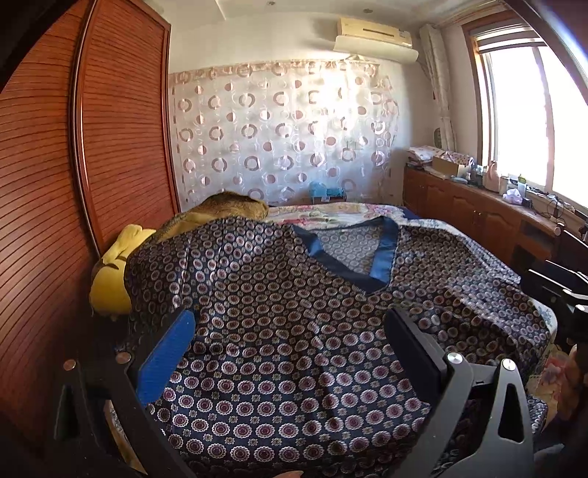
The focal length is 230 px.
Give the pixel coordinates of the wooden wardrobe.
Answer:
(55, 184)

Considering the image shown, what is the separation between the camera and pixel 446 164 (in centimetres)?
150.3

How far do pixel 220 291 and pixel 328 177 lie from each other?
81.05 inches

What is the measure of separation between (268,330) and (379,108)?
7.771 feet

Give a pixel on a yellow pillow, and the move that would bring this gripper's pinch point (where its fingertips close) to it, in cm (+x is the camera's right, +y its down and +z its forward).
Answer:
(114, 272), offset (-52.3, 3.6, 39.4)

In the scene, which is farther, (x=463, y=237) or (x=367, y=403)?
(x=463, y=237)

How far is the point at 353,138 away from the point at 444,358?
2287mm

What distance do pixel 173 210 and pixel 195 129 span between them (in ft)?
3.85

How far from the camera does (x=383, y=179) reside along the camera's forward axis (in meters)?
2.13

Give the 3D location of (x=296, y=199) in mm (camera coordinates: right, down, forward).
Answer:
(67, -489, 2228)

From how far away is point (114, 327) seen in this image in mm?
518

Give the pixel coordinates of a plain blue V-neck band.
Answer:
(384, 254)

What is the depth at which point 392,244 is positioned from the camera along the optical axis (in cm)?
41.8

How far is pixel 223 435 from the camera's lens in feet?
0.45

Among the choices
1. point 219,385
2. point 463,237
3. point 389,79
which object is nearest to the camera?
point 219,385

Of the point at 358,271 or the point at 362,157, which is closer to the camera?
the point at 358,271

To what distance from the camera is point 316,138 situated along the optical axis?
6.524 feet

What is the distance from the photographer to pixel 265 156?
203.7 centimetres

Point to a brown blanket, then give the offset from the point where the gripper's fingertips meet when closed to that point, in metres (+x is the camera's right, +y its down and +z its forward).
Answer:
(235, 210), offset (-0.108, -0.113, 0.313)

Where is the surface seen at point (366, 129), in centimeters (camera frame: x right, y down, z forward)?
(75.6, -117.8, 192.5)

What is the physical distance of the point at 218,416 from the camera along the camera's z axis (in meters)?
0.15
